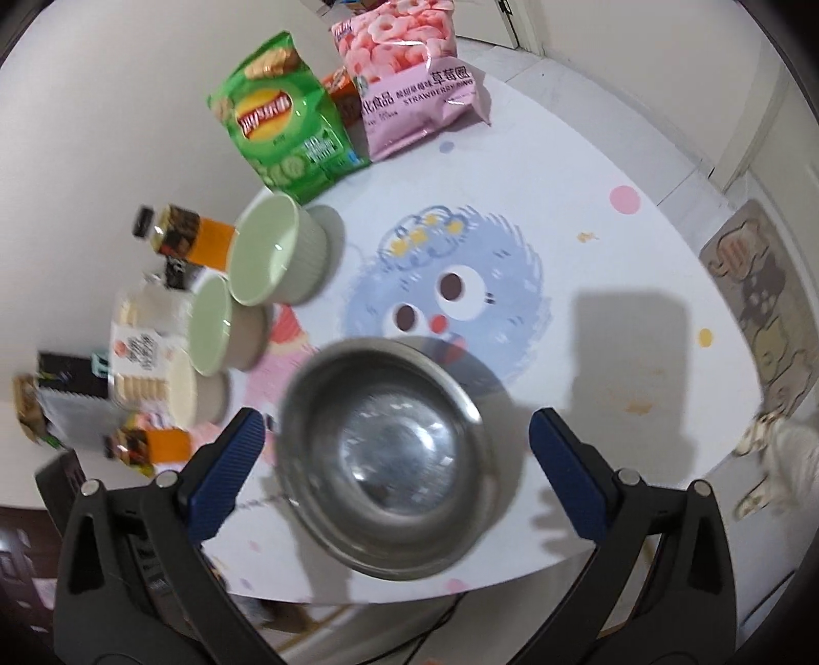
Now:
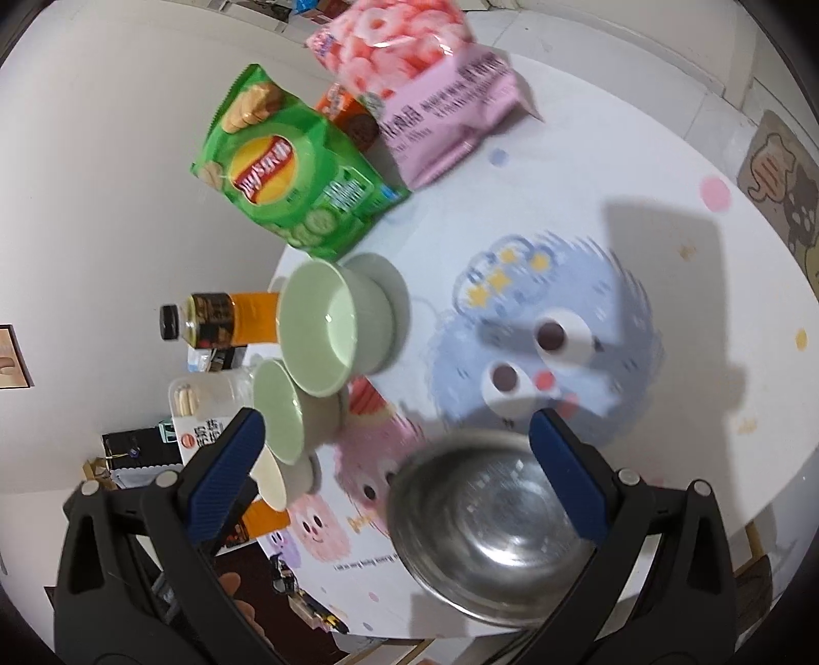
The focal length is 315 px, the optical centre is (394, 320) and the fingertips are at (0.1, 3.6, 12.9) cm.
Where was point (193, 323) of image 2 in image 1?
[162, 228]
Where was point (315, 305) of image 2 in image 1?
[268, 235]
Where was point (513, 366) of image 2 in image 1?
[414, 308]
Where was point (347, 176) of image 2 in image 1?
[325, 135]
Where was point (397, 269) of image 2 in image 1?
[342, 220]
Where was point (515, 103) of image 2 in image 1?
[469, 107]
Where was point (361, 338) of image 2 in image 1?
[294, 256]
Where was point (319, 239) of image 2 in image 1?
[288, 181]
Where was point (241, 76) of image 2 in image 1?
[273, 38]
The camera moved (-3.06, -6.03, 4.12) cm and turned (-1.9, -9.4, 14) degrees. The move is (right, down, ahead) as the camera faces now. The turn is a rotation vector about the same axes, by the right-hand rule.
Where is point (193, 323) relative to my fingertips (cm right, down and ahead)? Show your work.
In image 1: (162, 228)
Lens distortion: too large to triangulate
Depth by eye ≈ 28.7 cm
Right of the camera ≈ -21.5 cm
Down from the camera ≈ 0.3 cm
Offset = (right, down, depth) - fingertips = (-21.5, 0.3, 28.7) - (0.1, 3.6, 12.9) = (-21.6, -3.3, 15.8) cm
Between the fingers? no
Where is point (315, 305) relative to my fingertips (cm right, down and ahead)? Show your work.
In image 1: (268, 235)
Lens distortion: too large to triangulate
Depth by eye ≈ 31.5 cm
Right of the camera ≈ -8.1 cm
Down from the camera ≈ -1.6 cm
Offset = (right, down, depth) - fingertips = (-8.1, -1.6, 31.5) - (0.1, 3.6, 12.9) = (-8.2, -5.2, 18.6) cm
Between the fingers? no
